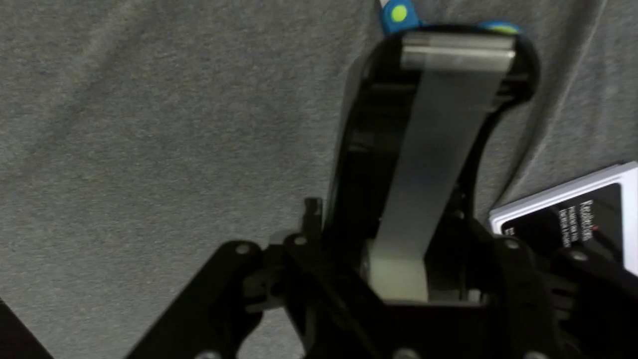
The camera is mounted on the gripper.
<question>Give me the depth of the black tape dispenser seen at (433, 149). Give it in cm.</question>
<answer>9.9cm</answer>
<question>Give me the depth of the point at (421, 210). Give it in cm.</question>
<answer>11.5cm</answer>
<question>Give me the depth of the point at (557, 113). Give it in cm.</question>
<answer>28.3cm</answer>
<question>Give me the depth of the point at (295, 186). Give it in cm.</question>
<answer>31.3cm</answer>
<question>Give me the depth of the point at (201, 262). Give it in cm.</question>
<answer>35.3cm</answer>
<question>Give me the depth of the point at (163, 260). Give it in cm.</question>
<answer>35.1cm</answer>
